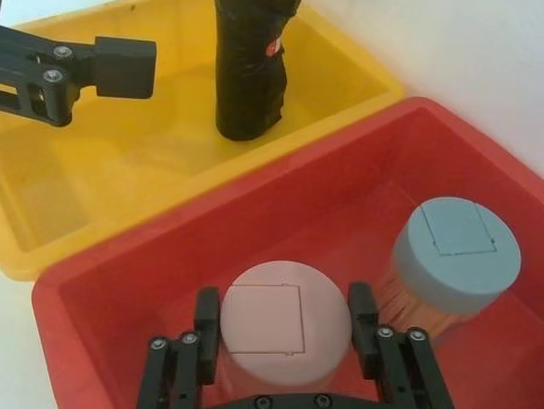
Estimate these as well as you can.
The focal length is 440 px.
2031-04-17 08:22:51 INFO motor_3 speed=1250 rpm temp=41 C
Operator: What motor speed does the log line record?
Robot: The log line records a motor speed of 1250 rpm.
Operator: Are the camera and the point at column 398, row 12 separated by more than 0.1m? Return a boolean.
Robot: True
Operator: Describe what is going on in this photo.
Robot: A red bin and a yellow bin sit side by side on a pale surface. Black gripper fingers are on either side of a pink lid in the red bin, with a blue-grey lid nearby. A black, roughly cylindrical object stands in the yellow bin.
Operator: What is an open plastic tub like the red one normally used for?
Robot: Holding and sorting things
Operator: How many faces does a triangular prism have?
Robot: A triangular prism has five faces.
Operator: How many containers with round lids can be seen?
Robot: There are two containers with round lids.
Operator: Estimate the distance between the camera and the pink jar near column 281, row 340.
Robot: 0.16m.
